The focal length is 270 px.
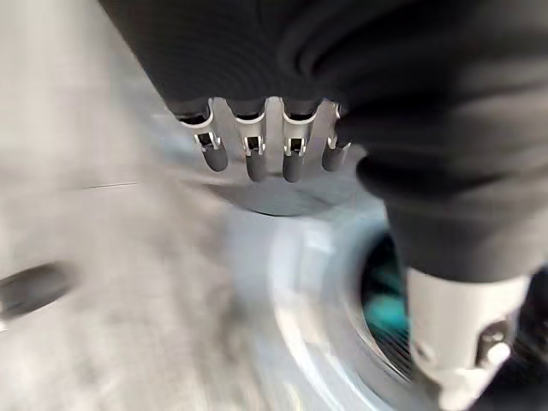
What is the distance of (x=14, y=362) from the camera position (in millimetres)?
405

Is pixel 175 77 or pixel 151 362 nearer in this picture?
pixel 175 77

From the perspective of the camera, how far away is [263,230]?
1.591 ft

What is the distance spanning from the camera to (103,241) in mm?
503

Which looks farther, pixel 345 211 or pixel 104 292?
pixel 104 292

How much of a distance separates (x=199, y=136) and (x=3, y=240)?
0.494 metres

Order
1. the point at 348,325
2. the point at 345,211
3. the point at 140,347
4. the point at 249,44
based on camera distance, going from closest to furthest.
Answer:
the point at 249,44, the point at 345,211, the point at 348,325, the point at 140,347

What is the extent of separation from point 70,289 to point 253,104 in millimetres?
516

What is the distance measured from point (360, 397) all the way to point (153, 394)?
377 mm

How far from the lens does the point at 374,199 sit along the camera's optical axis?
1.050 feet

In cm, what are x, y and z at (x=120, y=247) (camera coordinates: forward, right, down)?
(51.7, -30.8, 5.0)

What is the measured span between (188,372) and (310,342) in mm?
280

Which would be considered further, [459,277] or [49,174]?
[49,174]

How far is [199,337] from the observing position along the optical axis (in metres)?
0.571

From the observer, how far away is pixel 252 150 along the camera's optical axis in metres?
0.175

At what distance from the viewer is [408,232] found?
6.9cm

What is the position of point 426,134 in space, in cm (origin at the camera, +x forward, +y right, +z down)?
(5.3, 2.9, -1.7)

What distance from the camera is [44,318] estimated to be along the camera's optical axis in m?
0.437

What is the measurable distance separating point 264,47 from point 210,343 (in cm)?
62.0

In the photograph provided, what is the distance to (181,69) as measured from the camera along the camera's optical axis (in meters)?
0.078

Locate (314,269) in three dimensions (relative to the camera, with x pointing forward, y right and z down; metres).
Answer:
(0.421, 0.054, 0.076)

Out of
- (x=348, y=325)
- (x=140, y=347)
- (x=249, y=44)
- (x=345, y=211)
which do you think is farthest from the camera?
(x=140, y=347)
